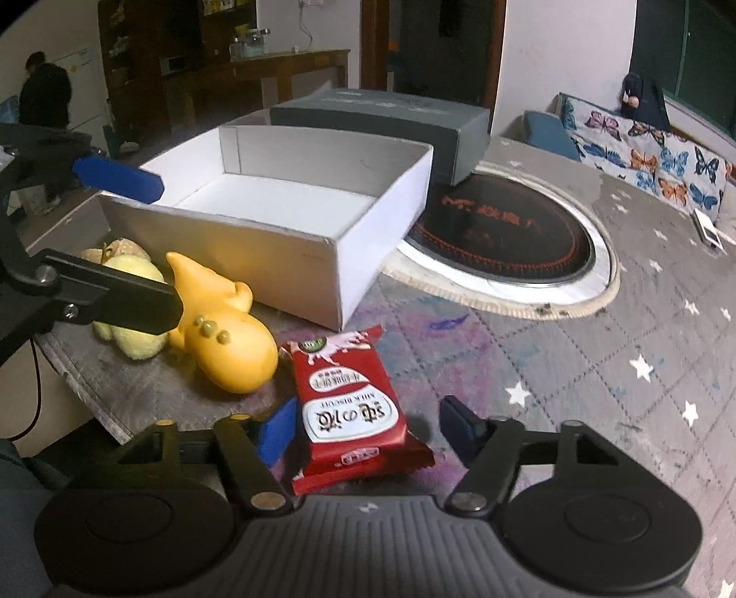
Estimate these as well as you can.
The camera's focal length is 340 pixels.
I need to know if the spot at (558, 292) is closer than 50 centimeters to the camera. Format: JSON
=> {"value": true}
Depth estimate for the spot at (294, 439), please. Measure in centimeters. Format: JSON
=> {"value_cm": 15.7}
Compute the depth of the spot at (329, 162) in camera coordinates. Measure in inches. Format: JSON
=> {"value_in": 12.7}
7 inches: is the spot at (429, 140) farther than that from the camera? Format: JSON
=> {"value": true}
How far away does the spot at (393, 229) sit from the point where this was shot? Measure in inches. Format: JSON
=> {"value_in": 9.5}
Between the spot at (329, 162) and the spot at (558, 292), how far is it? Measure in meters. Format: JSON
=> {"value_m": 0.250}
